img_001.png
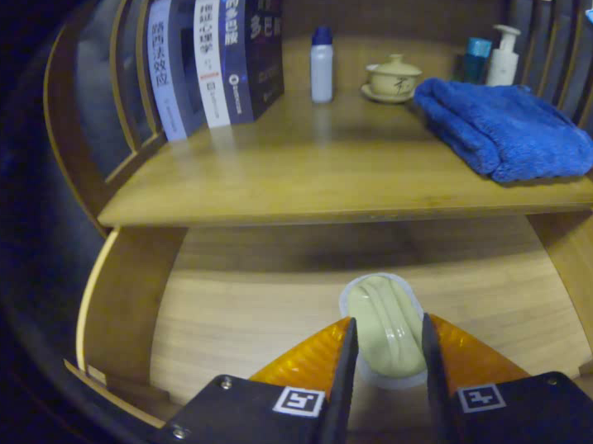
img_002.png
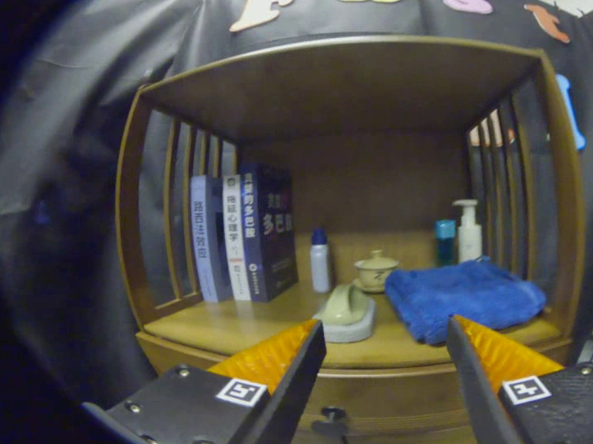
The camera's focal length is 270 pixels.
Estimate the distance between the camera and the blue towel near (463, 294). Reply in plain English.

It's 24.5 cm away.

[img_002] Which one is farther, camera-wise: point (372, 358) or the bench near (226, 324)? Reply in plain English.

Probably the bench near (226, 324).

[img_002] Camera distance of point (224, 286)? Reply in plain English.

Estimated at 48.5 cm.

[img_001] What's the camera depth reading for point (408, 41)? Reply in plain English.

Roughly 32.7 cm.

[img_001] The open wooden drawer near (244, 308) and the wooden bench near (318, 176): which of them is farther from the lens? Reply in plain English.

I think the open wooden drawer.

